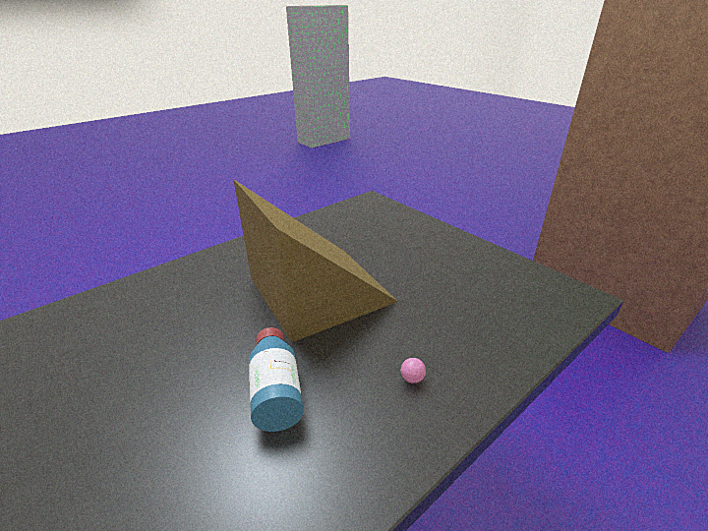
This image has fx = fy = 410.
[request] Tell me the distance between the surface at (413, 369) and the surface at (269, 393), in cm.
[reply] approximately 15 cm
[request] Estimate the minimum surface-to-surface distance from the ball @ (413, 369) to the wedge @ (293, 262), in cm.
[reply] approximately 10 cm
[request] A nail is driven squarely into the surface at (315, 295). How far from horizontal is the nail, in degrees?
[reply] approximately 0°
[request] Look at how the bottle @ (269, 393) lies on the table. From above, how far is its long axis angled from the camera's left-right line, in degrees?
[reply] approximately 76°
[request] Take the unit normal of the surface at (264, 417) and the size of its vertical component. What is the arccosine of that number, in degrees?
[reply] approximately 90°
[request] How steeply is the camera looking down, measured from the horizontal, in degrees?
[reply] approximately 33°
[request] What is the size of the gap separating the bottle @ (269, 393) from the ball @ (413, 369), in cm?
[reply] approximately 11 cm
